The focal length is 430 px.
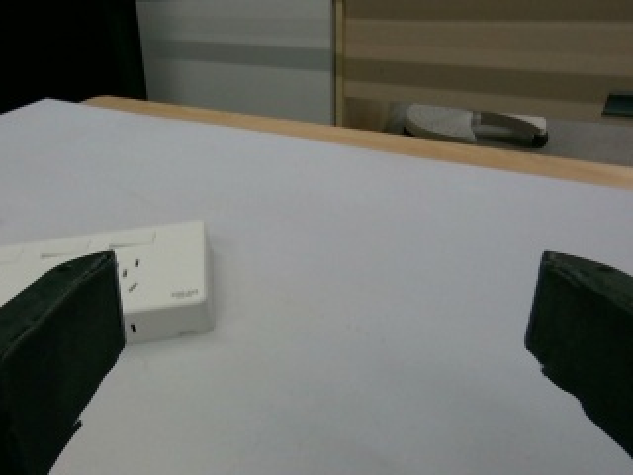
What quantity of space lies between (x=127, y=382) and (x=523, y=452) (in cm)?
18.7

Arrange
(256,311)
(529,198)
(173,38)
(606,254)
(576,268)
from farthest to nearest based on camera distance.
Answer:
1. (173,38)
2. (529,198)
3. (606,254)
4. (256,311)
5. (576,268)

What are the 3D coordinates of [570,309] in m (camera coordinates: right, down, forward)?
(0.047, 0.013, 0.083)

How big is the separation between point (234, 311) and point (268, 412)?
2.86 inches

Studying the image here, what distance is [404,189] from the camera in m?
0.378

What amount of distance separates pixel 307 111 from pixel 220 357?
1.478m

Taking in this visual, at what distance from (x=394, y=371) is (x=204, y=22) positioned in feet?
5.410

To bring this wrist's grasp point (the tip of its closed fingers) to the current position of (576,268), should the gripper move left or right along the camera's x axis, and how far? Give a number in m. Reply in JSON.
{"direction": "right", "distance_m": 0.049}

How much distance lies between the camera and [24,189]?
398mm

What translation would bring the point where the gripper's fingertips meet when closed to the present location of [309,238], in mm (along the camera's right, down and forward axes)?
(-6, -6, 208)

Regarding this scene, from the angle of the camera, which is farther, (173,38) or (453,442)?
(173,38)

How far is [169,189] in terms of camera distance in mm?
388

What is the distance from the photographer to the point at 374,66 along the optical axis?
4.796ft

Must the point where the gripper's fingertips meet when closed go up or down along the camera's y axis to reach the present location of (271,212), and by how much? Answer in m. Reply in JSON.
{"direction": "up", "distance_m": 0.027}

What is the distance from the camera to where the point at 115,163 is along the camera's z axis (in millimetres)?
441

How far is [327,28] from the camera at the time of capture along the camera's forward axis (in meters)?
1.433

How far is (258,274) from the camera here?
28.7cm

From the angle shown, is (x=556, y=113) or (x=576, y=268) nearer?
(x=576, y=268)

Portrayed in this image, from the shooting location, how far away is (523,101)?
1.365m

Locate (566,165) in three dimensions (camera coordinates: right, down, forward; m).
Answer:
(0.248, -0.072, 0.447)

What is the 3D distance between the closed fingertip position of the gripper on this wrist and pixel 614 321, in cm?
6.2

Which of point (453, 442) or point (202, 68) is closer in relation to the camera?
point (453, 442)

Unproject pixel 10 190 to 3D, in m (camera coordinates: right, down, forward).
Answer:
(-0.297, -0.045, 0.394)

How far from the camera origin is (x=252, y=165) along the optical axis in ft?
1.395

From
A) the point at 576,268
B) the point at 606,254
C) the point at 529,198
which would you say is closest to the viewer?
the point at 576,268

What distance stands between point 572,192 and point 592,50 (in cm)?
112.6

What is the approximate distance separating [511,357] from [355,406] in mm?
87
